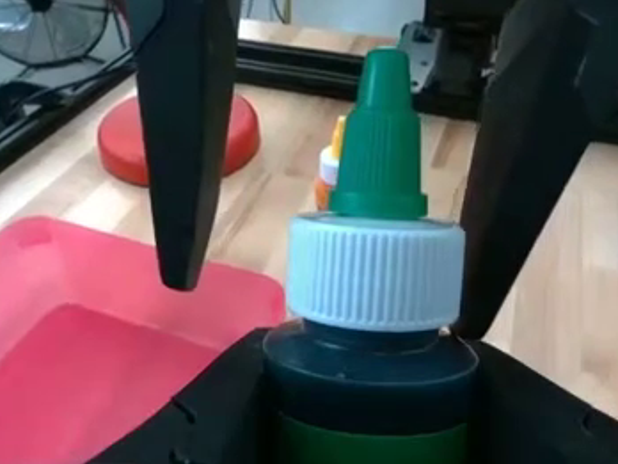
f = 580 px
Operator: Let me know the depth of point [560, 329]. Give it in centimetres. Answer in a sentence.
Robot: Measured from the camera, point [560, 329] is 37.2 cm away.
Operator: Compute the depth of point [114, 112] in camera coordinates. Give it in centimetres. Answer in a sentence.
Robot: From the lens, point [114, 112] is about 55.3 cm away.
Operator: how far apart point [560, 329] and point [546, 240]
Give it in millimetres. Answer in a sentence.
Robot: The Euclidean distance from point [560, 329] to point [546, 240] measures 93 mm.
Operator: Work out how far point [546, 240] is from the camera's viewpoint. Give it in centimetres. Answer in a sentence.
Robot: From where the picture was taken, point [546, 240] is about 44.3 cm away.
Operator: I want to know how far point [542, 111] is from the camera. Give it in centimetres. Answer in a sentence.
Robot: Point [542, 111] lies at roughly 9.0 cm from the camera.
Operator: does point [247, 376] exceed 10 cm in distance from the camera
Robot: nope
